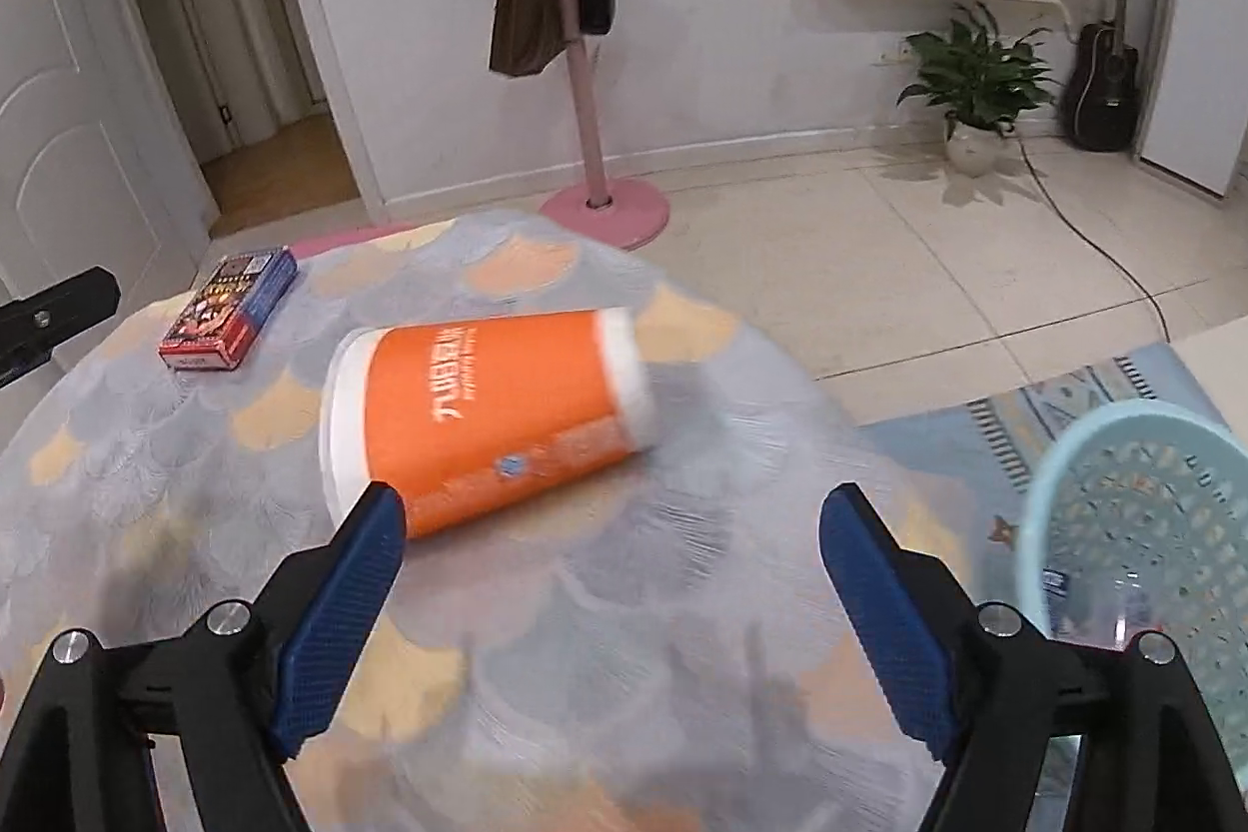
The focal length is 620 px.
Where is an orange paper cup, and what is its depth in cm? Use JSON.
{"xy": [493, 418], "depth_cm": 19.5}
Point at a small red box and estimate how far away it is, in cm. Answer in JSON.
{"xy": [228, 311], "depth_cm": 29.5}
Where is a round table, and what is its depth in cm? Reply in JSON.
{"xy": [521, 688], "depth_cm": 16.9}
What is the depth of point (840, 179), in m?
1.72
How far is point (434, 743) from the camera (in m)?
0.16
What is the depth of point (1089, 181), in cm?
163.7
